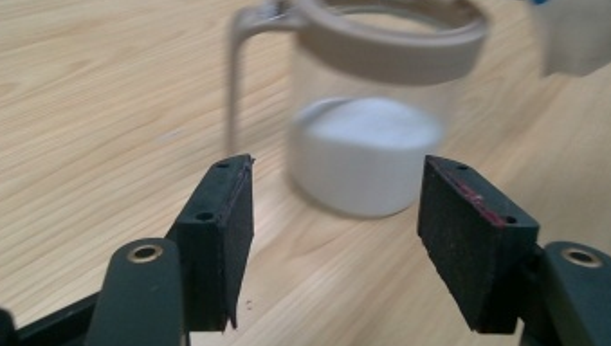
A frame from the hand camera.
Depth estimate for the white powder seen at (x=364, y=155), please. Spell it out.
Seventeen centimetres
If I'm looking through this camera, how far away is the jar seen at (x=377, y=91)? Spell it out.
Fifteen centimetres
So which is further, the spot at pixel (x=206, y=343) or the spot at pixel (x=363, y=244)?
The spot at pixel (x=363, y=244)
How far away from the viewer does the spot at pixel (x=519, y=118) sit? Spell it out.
Twenty-eight centimetres
